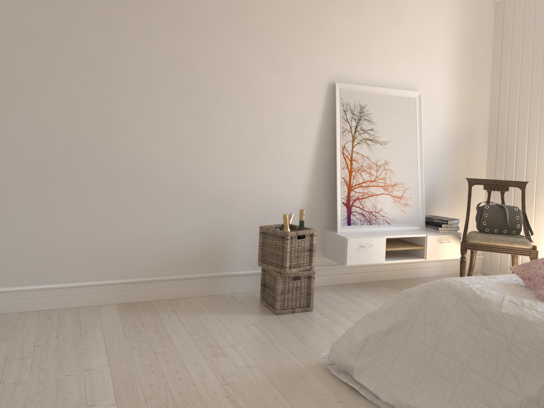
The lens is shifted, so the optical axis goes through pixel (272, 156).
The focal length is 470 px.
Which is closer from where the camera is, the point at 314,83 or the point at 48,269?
the point at 48,269

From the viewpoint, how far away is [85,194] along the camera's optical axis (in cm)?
299

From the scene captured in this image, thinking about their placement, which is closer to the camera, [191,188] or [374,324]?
[374,324]

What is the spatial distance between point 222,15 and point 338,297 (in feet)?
7.21

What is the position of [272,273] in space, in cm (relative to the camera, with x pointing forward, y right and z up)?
(306, 1, -76)

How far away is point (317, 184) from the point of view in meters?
3.67

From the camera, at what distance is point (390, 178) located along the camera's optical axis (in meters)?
3.81

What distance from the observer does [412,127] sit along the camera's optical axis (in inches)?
155

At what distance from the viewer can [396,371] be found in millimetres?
2016

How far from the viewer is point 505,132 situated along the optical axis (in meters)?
4.21

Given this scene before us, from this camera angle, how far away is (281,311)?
301 centimetres

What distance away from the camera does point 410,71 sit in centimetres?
400

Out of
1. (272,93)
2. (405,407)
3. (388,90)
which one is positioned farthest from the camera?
(388,90)

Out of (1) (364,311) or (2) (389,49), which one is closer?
(1) (364,311)

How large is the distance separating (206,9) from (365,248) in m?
2.07

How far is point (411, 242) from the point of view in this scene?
3846 mm

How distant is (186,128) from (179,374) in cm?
162

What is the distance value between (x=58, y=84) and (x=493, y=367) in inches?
107

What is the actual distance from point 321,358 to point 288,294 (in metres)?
0.66

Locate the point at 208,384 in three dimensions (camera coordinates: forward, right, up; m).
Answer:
(2.09, -0.28, -1.02)

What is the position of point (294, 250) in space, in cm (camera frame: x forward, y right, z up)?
(304, 15, -61)

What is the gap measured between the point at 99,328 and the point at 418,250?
2.43 metres

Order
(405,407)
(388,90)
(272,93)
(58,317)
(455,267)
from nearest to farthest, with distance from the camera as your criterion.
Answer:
(405,407)
(58,317)
(272,93)
(388,90)
(455,267)
